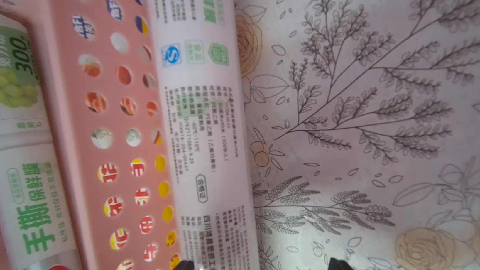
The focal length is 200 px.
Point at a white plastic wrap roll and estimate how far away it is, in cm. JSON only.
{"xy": [191, 16], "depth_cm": 9.5}
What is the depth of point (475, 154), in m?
0.096
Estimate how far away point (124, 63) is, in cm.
9.8
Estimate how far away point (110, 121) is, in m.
0.089
